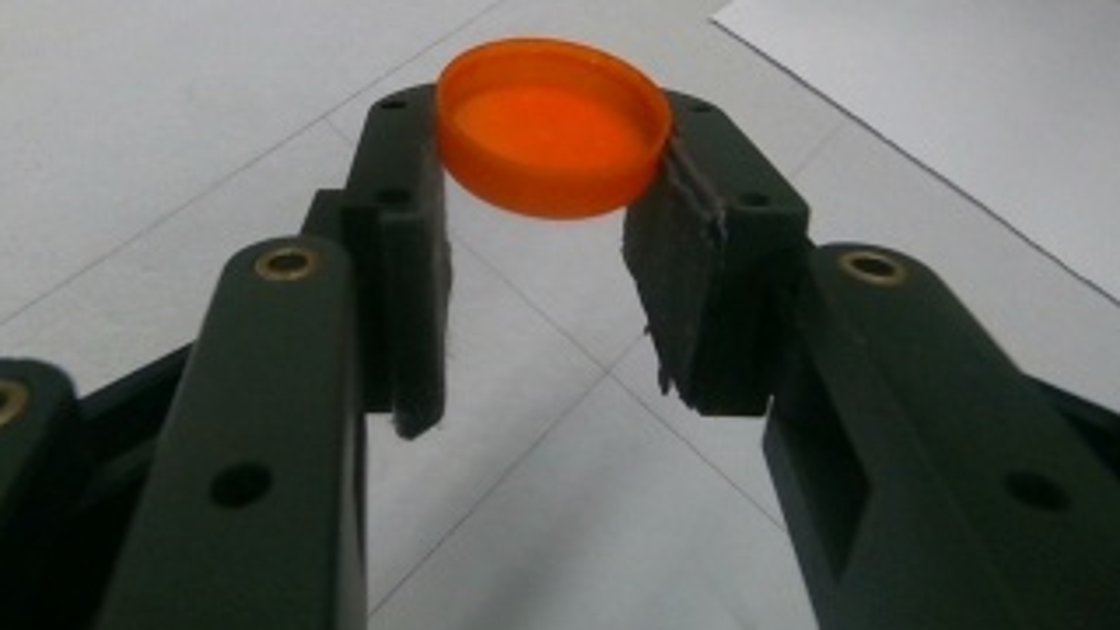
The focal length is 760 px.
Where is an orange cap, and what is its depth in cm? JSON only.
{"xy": [551, 127], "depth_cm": 10.8}
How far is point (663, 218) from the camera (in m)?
0.098
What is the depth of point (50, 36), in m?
0.192
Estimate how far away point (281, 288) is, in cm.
7.4
